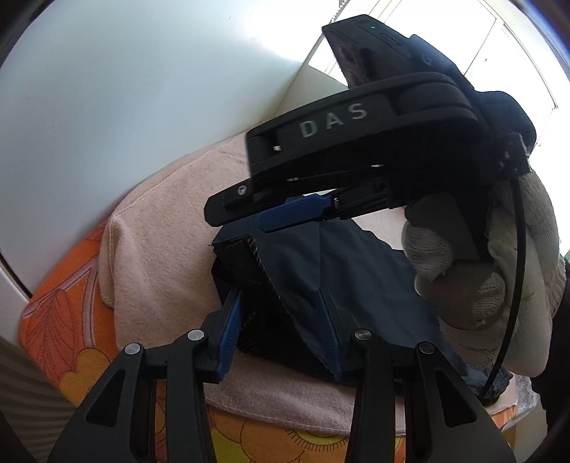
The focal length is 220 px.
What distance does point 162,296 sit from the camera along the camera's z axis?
0.122 metres

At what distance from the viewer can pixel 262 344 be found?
0.122 m

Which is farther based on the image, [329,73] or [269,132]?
[329,73]

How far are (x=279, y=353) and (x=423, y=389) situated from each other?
96mm

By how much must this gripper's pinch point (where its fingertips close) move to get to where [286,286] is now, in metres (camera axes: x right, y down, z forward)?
(0.005, 0.004, 0.038)

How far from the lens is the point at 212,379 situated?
0.063 m

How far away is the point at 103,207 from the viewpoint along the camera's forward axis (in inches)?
5.35

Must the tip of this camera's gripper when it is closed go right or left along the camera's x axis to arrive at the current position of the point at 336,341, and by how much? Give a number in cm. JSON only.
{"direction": "right", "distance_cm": 2.1}

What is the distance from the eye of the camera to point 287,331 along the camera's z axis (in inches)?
4.94

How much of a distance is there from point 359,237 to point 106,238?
0.263 m

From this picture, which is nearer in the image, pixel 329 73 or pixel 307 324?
pixel 307 324

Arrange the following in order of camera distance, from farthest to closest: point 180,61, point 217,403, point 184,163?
point 184,163
point 180,61
point 217,403

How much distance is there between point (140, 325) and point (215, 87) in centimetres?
24.0

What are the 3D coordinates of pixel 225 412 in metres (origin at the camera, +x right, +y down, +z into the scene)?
(-0.031, 0.099, 0.091)

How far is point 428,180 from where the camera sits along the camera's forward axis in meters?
0.065

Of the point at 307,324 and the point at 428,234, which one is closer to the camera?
the point at 428,234

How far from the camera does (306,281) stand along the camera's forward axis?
17.7cm

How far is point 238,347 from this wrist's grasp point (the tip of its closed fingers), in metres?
0.043

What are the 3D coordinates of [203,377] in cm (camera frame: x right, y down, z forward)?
(-2.8, 5.0, 6.3)

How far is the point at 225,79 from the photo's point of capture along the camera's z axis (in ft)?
0.667

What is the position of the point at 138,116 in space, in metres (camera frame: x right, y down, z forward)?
(-0.108, -0.091, 0.121)

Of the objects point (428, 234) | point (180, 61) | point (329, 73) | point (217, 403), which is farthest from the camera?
point (329, 73)

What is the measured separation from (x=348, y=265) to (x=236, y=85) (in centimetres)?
26.7

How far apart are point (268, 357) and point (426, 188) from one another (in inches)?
4.95

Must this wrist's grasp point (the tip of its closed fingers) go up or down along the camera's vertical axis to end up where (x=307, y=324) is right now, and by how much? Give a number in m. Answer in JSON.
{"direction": "down", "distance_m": 0.029}

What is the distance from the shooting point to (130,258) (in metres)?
0.119
